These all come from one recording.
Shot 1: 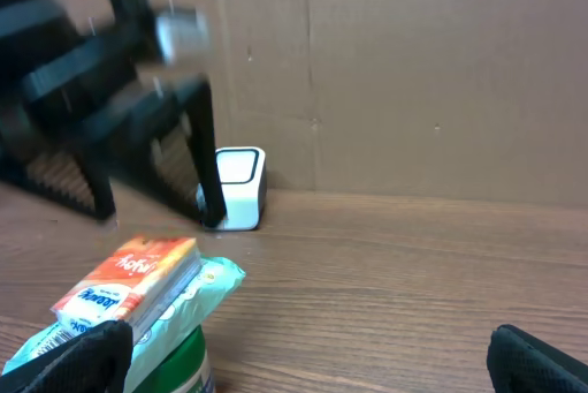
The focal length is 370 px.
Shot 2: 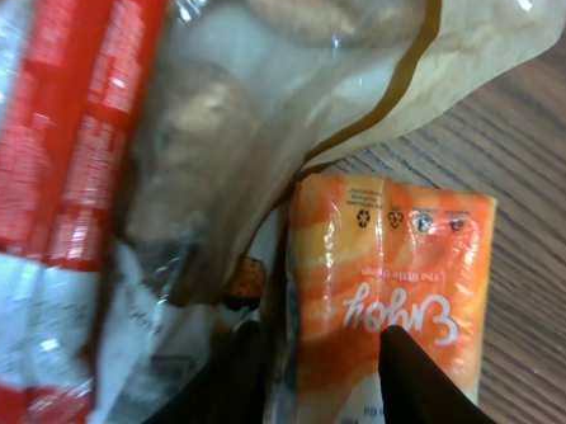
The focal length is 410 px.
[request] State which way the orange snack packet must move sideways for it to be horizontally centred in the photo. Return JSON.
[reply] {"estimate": "left"}
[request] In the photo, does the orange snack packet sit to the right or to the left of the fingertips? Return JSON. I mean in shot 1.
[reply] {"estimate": "left"}
